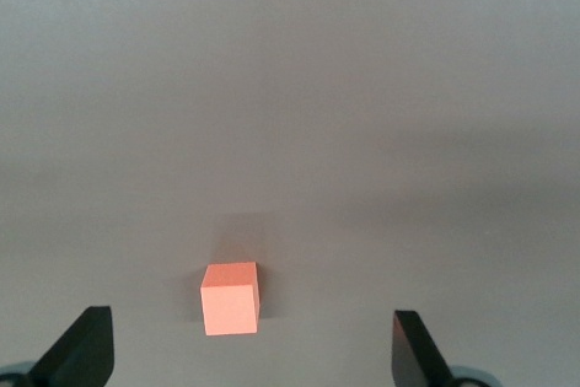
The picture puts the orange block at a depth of 544 millimeters.
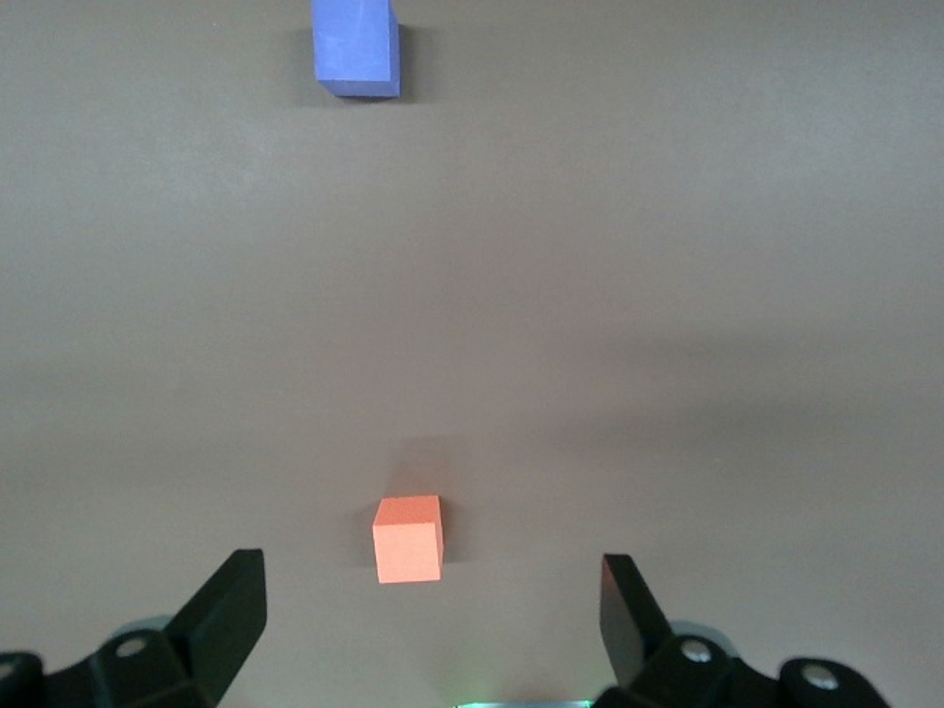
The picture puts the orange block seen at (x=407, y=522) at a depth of 548 millimeters.
